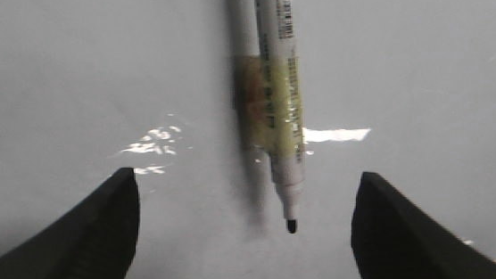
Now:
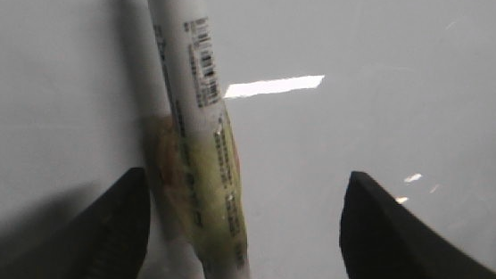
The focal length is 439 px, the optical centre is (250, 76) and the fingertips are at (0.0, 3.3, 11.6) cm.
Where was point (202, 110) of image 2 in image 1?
[281, 40]
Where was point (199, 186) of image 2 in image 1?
[274, 96]
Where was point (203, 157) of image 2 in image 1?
[280, 75]
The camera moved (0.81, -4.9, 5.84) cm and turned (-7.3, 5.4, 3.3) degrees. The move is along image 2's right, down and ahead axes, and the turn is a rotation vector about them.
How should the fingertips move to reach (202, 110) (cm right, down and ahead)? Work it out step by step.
In image 1: (281, 40)
Lens distortion: small
Without the rotation = (281, 40) rotated by (7.3, -5.4, -3.3) degrees = (236, -18)
Shift in y = -18 - 110 = -128 px
Pixels from centre = -18 - 76 = -94 px
Depth = (focal length * move down - pixels from centre * move ahead) / shift = (439 * (-4.9) - (-94) * 5.84) / (-128) = (-2151.1 - (-548.96)) / (-128) = -1602.14 / (-128) = 12.5 cm
Right of the camera = (x - centre x) * depth / focal length = (202 - 250) * 12.5 / 439 = -1.4 cm
Down from the camera = (y - centre y) * depth / focal length = (110 - 76) * 12.5 / 439 = 1.0 cm
From the fingertips = (right, down, depth) - fingertips = (-1.4, 1.0, 12.5) - (0.0, 3.3, 11.6) = (-1.4, -2.3, 0.9) cm
Between the fingers? no
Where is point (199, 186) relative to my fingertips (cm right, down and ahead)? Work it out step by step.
In image 1: (274, 96)
Lens distortion: small
Without the rotation = (274, 96) rotated by (7.3, -5.4, -3.3) degrees = (232, 40)
Shift in y = 40 - 186 = -146 px
Pixels from centre = 40 - 76 = -36 px
Depth = (focal length * move down - pixels from centre * move ahead) / shift = (439 * (-4.9) - (-36) * 5.84) / (-146) = (-2151.1 - (-210.24)) / (-146) = -1940.86 / (-146) = 13.3 cm
Right of the camera = (x - centre x) * depth / focal length = (199 - 250) * 13.3 / 439 = -1.5 cm
Down from the camera = (y - centre y) * depth / focal length = (186 - 76) * 13.3 / 439 = 3.3 cm
From the fingertips = (right, down, depth) - fingertips = (-1.5, 3.3, 13.3) - (0.0, 3.3, 11.6) = (-1.5, 0.0, 1.7) cm
Between the fingers? no
